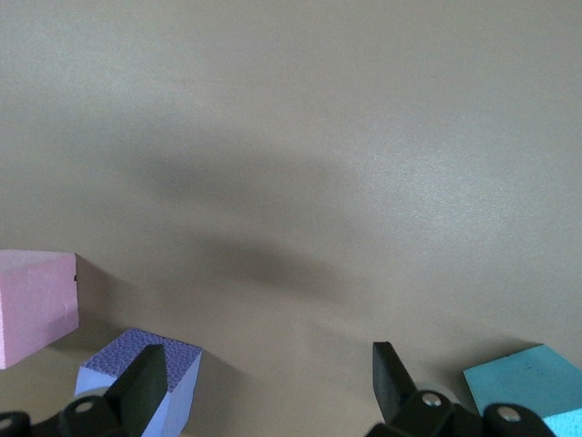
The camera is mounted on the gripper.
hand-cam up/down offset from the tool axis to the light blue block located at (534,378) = 1.8 inches down
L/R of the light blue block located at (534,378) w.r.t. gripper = Right
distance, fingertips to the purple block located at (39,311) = 6.9 inches
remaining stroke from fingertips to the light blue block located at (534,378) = 1.8 inches
